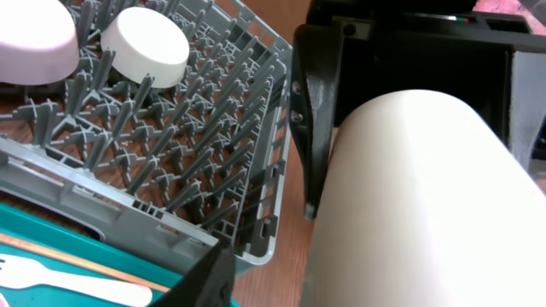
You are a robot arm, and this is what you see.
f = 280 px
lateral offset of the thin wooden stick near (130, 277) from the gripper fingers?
Just about 6.2in to the left.
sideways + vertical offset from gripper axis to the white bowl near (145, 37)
Correction is 6.7in to the left and 2.0in up.
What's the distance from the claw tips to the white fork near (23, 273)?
About 11.2in from the white fork near (23, 273).
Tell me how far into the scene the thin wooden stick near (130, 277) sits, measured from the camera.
Around 11.9in.
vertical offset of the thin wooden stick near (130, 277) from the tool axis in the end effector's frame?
It's 7.2in down in the gripper's frame.
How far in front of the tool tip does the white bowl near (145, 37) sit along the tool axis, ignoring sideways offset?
I'd say 12.8in.
